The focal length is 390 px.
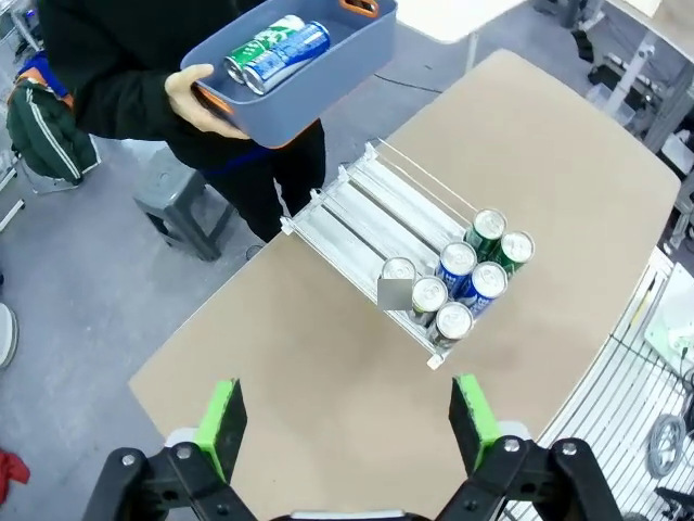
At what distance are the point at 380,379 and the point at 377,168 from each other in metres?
0.402

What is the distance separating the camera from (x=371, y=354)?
64.0 centimetres

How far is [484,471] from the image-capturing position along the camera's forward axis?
0.090m

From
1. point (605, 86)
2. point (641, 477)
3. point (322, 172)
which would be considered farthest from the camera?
point (605, 86)

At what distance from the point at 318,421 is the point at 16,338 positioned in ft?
6.783

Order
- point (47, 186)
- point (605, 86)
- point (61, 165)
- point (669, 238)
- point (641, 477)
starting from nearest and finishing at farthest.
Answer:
point (641, 477)
point (669, 238)
point (61, 165)
point (605, 86)
point (47, 186)

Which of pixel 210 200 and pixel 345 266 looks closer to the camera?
pixel 345 266

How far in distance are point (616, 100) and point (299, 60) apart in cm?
168.7

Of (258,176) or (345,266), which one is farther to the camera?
(258,176)

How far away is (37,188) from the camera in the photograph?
6.521ft

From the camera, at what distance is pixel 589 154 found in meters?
0.741

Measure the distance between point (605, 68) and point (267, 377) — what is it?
104.91 inches

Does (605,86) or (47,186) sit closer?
(605,86)

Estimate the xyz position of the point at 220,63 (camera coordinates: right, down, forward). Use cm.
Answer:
(-18.6, -28.9, 49.5)

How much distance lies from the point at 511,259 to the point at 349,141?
5.032ft

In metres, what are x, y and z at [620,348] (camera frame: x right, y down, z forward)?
(0.604, 0.191, 0.703)

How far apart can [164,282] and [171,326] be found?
220mm

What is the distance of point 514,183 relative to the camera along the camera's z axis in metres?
0.728

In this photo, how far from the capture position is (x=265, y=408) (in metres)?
0.621

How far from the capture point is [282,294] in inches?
27.13

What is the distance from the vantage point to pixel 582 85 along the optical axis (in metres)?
1.955

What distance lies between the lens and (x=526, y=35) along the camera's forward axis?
215.0cm

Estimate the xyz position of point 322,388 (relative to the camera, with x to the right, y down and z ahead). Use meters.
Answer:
(-0.043, 0.208, 0.626)
